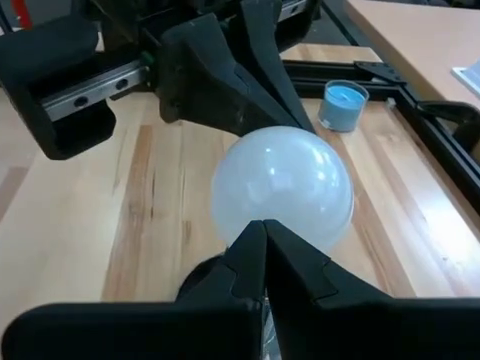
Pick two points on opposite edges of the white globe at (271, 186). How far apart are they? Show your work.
True size ≈ 5.7 cm
Endpoints: (212, 183), (352, 192)
Size in pixels = sqrt((352 - 212)^2 + (192 - 183)^2) = 140 px
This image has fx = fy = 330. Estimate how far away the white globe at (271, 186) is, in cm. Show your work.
Distance from the camera = focal length * true size / size in pixels = 330 * 5.7 / 140 = 13.4 cm
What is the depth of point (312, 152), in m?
0.129
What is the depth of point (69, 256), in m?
0.241
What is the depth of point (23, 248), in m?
0.243
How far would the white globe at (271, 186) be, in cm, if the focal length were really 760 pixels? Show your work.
Distance from the camera = focal length * true size / size in pixels = 760 * 5.7 / 140 = 30.9 cm
